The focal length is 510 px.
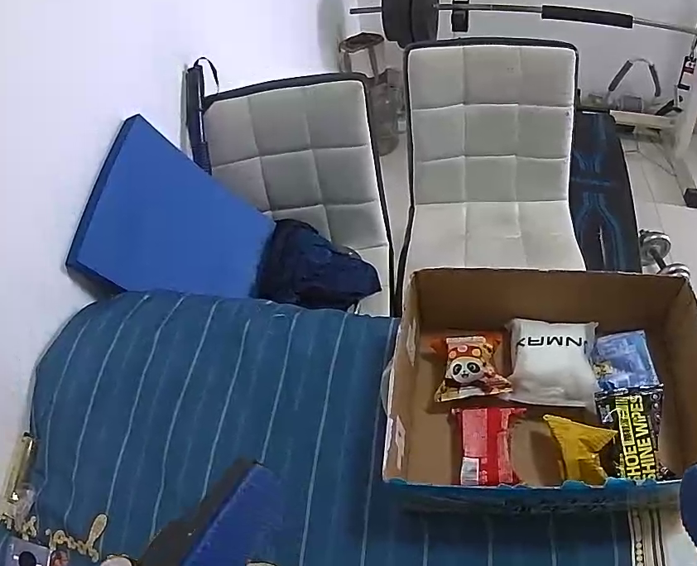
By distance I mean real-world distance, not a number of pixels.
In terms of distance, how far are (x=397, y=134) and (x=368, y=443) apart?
6.136 ft

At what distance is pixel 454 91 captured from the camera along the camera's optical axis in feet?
3.631

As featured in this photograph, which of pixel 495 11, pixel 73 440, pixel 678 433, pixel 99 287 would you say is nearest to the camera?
pixel 678 433

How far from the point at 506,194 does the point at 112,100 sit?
0.959m

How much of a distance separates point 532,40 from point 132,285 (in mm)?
980

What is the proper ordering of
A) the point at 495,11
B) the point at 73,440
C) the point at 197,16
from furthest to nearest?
the point at 495,11 → the point at 197,16 → the point at 73,440

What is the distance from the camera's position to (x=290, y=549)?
0.512 m

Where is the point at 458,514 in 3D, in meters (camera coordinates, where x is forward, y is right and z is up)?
(0.502, 0.110, -0.251)

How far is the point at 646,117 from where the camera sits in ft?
6.394

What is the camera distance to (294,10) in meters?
1.505

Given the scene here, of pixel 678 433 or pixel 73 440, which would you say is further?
pixel 73 440

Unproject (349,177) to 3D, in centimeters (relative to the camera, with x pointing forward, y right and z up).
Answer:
(112.5, -0.2, 23.5)

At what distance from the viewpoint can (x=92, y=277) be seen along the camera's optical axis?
79.6 cm

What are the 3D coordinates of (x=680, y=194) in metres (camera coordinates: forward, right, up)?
(1.783, 1.369, 0.403)

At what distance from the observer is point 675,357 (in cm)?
52.5

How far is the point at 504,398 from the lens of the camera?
0.554m

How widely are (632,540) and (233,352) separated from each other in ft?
1.808

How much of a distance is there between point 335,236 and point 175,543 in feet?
3.800

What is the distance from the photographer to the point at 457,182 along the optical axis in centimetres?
125.9

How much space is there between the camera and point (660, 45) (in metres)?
1.718

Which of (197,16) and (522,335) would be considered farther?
(197,16)

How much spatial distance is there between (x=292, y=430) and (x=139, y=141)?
0.591m

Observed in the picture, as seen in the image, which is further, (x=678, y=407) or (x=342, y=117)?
(x=342, y=117)
